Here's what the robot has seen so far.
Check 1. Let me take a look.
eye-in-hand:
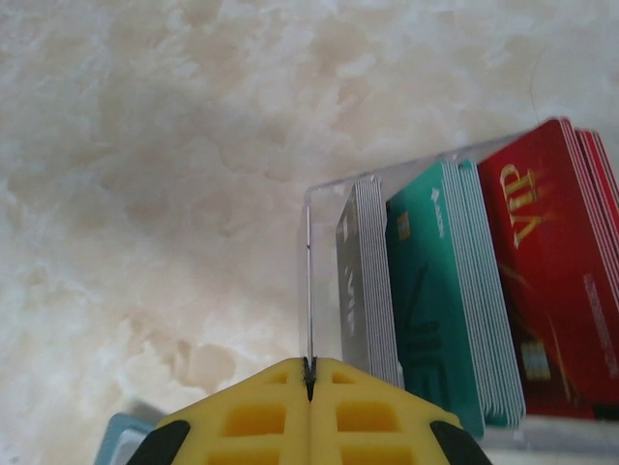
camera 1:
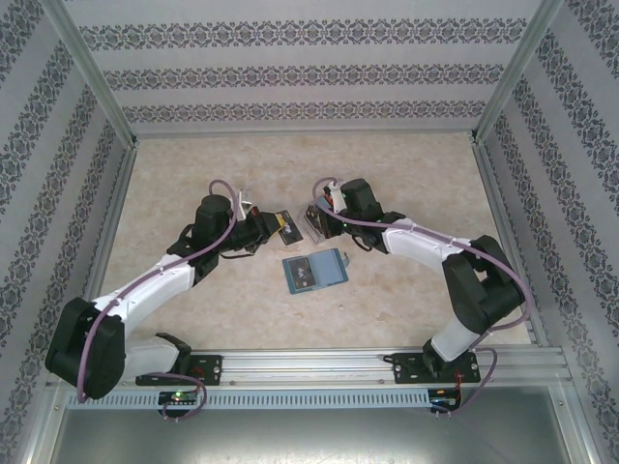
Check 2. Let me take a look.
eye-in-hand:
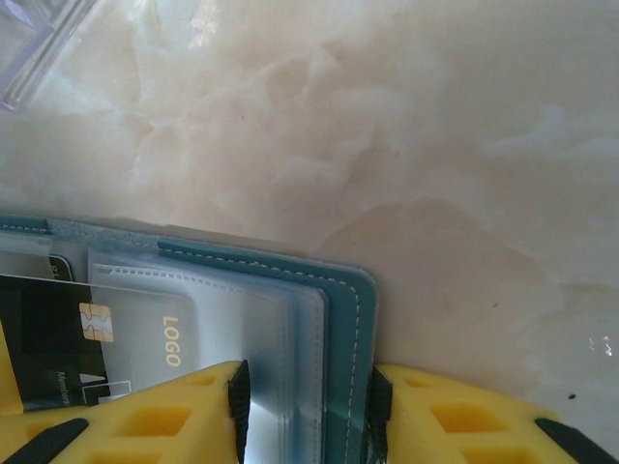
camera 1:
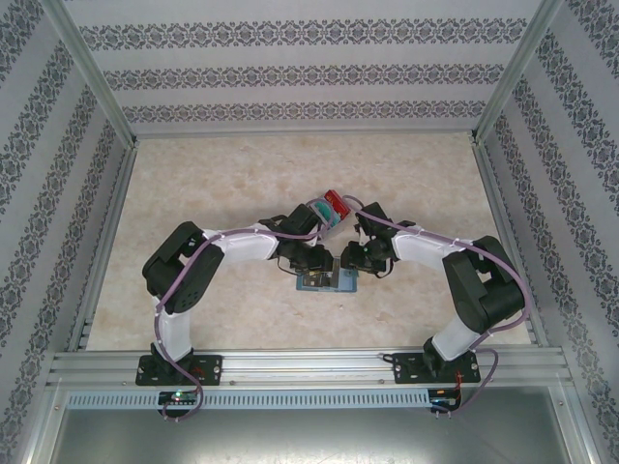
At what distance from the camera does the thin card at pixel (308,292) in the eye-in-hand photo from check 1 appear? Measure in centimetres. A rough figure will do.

Close to 20 centimetres.

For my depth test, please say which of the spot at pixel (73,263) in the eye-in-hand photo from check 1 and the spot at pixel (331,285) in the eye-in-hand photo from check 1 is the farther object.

It would be the spot at pixel (73,263) in the eye-in-hand photo from check 1.

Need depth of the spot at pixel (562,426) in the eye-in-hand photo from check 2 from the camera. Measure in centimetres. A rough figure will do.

Looks like 6 centimetres.

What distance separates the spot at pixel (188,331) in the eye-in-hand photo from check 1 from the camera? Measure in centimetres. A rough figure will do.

The spot at pixel (188,331) in the eye-in-hand photo from check 1 sits about 22 centimetres away.

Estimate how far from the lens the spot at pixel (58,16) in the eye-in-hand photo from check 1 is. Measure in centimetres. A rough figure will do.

Roughly 37 centimetres.

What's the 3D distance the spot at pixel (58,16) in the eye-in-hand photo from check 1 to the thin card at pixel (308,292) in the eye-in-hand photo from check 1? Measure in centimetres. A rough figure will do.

About 39 centimetres.

